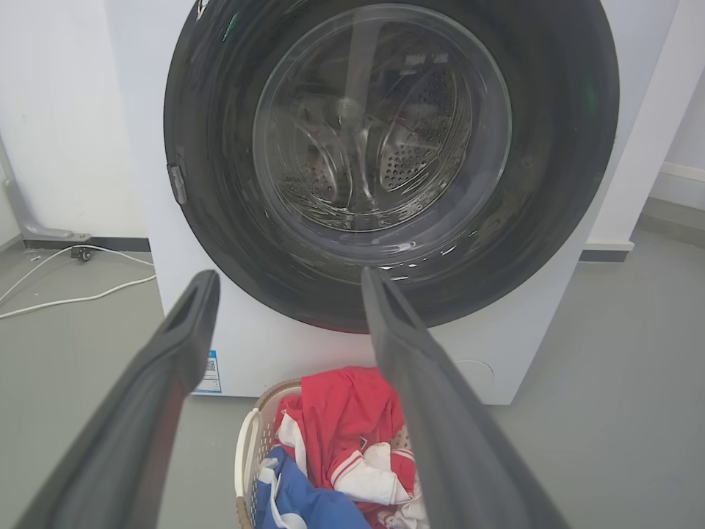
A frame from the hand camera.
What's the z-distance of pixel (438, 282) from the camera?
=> 50 centimeters
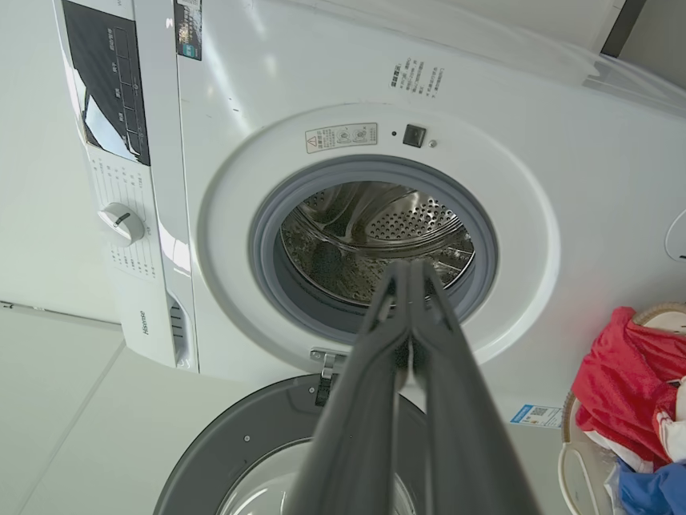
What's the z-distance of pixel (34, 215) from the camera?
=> 134 centimeters
